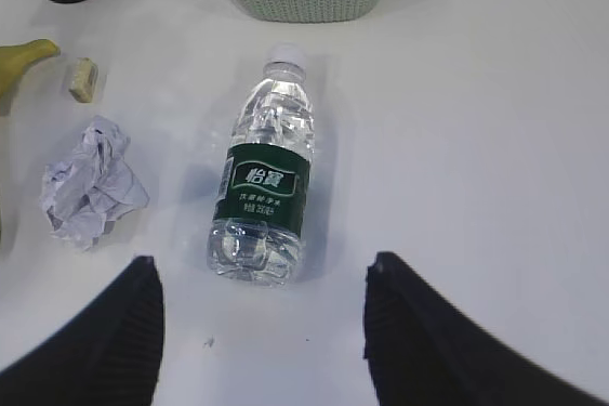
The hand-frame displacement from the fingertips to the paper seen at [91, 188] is 4.5 inches to the left, 4.0 inches down and 9.3 inches forward.
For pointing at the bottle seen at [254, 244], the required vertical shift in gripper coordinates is down.
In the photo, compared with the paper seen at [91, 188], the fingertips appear lower.
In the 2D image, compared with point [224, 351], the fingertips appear higher.
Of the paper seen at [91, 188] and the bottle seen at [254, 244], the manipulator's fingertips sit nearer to the bottle.
